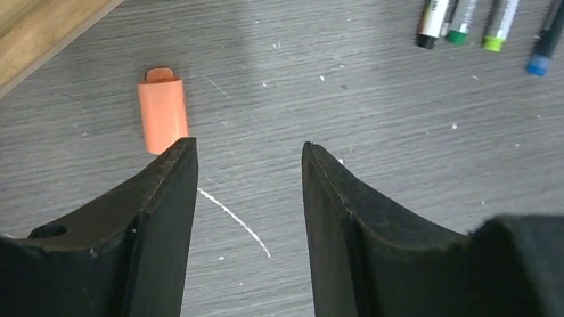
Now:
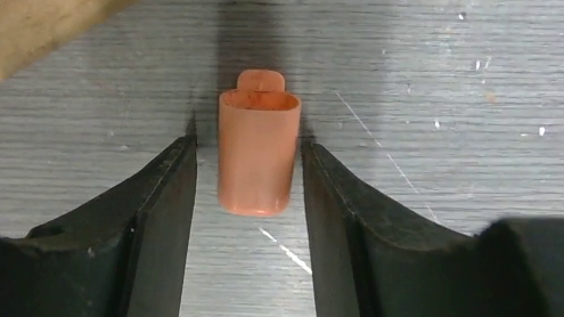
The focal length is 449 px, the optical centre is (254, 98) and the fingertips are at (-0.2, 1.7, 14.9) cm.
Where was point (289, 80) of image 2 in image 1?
[176, 72]
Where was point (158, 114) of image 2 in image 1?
[104, 107]
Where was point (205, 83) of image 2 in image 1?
[129, 82]
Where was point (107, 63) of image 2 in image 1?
[70, 80]
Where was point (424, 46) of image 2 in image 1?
[243, 40]
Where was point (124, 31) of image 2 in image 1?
[78, 59]
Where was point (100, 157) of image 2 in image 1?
[70, 144]
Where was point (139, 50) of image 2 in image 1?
[88, 69]
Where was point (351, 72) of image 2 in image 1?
[209, 61]
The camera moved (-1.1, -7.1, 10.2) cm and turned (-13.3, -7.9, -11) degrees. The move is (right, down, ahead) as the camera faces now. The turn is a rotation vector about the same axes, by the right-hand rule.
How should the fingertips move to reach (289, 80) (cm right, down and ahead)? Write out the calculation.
In image 1: (176, 72)
Lens distortion: small
Without the rotation = (176, 72) rotated by (13.3, 7.9, 11) degrees = (253, -44)
Disparity in y = -44 - 80 = -124 px
Pixels from centre = -44 - 98 = -142 px
Depth = (focal length · move down - pixels from centre · move ahead) / disparity = (449 · (-7.1) - (-142) · 10.2) / (-124) = (-3187.9 - (-1448.4)) / (-124) = -1739.5 / (-124) = 14.0 cm
Right of the camera = (x - centre x) · depth / focal length = (289 - 254) · 14.0 / 449 = 1.1 cm
Down from the camera = (y - centre y) · depth / focal length = (80 - 98) · 14.0 / 449 = -0.6 cm
Offset = (right, down, depth) - fingertips = (1.1, -0.6, 14.0) - (-0.2, 1.7, 14.9) = (1.3, -2.3, -0.9) cm
Is that point where the fingertips would close? no
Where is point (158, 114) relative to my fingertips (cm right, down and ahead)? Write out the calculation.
In image 1: (104, 107)
Lens distortion: small
Without the rotation = (104, 107) rotated by (13.3, 7.9, 11) degrees = (178, -20)
Disparity in y = -20 - 114 = -134 px
Pixels from centre = -20 - 98 = -118 px
Depth = (focal length · move down - pixels from centre · move ahead) / disparity = (449 · (-7.1) - (-118) · 10.2) / (-134) = (-3187.9 - (-1203.6)) / (-134) = -1984.3 / (-134) = 14.8 cm
Right of the camera = (x - centre x) · depth / focal length = (158 - 254) · 14.8 / 449 = -3.2 cm
Down from the camera = (y - centre y) · depth / focal length = (114 - 98) · 14.8 / 449 = 0.5 cm
Offset = (right, down, depth) - fingertips = (-3.2, 0.5, 14.8) - (-0.2, 1.7, 14.9) = (-3.0, -1.2, -0.1) cm
Is that point where the fingertips would close? maybe
